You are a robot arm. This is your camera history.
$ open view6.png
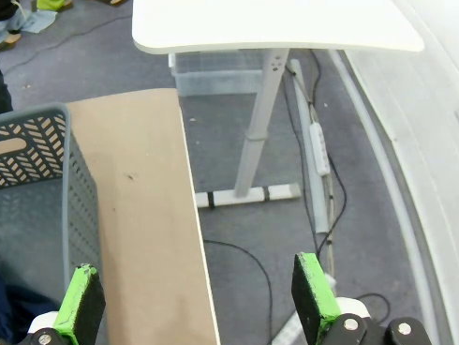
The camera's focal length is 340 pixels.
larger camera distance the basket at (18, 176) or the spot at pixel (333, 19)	spot at pixel (333, 19)
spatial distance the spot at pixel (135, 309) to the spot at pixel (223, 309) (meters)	0.698
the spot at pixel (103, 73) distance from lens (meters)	1.446
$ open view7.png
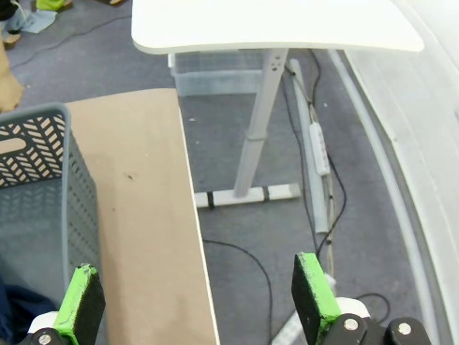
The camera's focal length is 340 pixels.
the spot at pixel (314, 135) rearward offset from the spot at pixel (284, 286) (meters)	0.252
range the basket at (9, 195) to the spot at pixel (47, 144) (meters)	0.120
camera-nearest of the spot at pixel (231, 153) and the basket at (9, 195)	basket at (9, 195)
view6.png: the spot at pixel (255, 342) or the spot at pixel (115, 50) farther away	spot at pixel (115, 50)
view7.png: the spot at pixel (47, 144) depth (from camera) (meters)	0.347
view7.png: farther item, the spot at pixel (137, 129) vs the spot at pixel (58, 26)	spot at pixel (58, 26)
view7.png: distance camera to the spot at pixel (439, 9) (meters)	0.895
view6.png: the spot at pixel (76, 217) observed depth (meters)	0.280
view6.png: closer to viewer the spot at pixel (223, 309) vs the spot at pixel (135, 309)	spot at pixel (135, 309)
